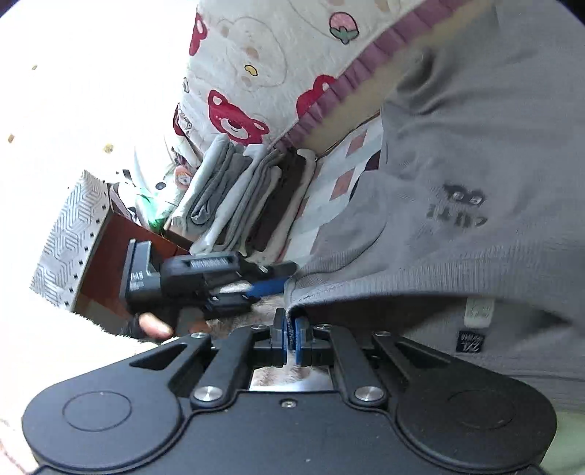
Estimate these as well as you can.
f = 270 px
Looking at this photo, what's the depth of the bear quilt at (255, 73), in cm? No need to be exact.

Somewhere near 58 cm.

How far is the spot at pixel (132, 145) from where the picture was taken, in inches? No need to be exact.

Estimated at 55 in.

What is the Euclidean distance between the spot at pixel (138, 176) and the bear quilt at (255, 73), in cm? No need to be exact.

They're about 114 cm apart.

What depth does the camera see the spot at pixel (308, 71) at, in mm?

It's about 519 mm away.

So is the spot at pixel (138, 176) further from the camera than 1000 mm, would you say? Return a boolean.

True

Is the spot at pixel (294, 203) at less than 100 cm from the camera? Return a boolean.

True

